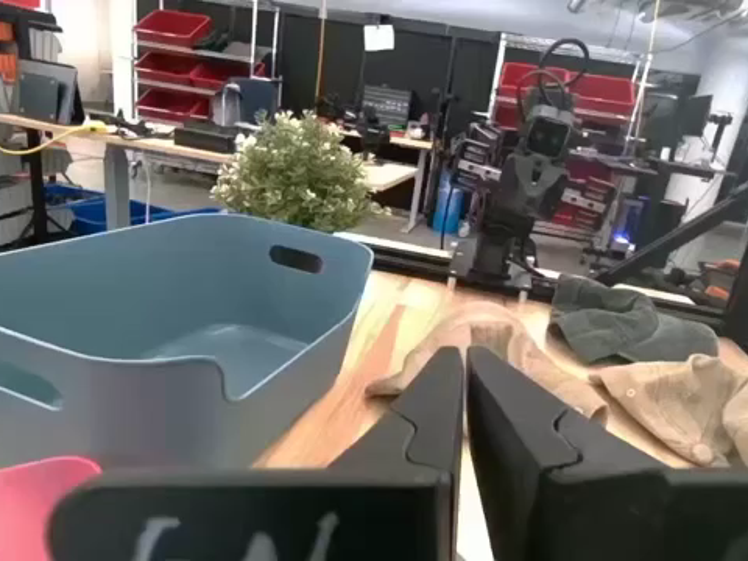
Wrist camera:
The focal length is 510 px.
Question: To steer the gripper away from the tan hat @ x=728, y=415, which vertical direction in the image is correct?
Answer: up

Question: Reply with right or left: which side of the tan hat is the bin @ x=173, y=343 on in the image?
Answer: left

